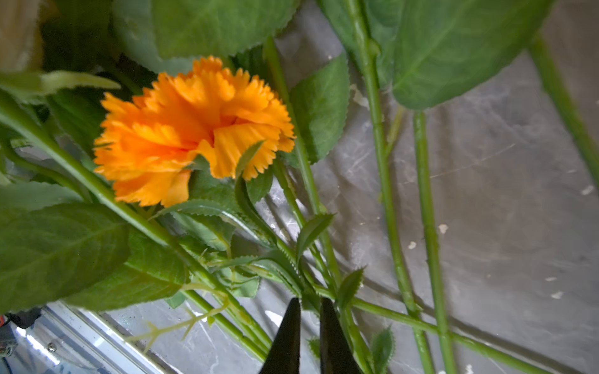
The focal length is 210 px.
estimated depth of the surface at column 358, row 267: 0.130 metres
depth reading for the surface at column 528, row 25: 0.052 metres
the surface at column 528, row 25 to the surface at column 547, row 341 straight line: 0.153 metres
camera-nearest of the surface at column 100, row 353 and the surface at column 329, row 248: The surface at column 329, row 248
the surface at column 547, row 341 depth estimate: 0.112 metres
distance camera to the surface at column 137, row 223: 0.098 metres
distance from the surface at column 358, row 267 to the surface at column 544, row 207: 0.094 metres
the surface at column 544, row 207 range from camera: 0.097 metres
